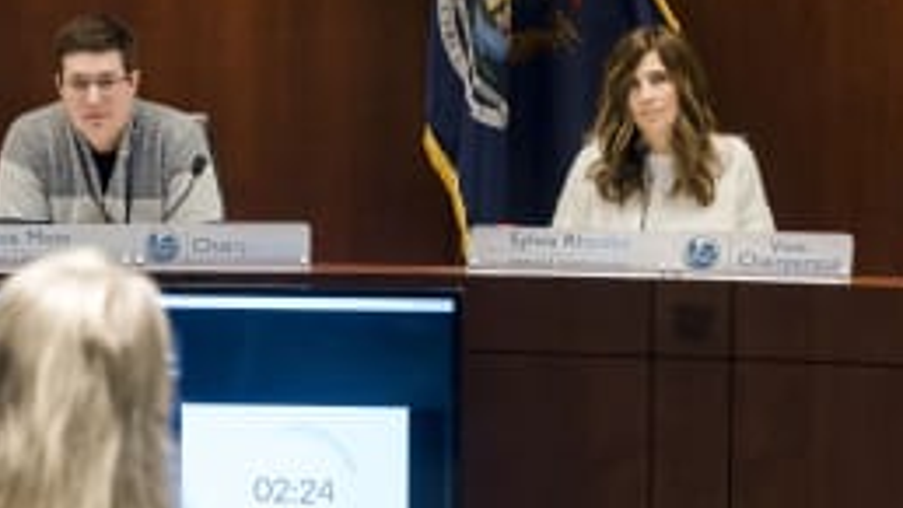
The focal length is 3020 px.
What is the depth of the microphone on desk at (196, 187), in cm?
683.2
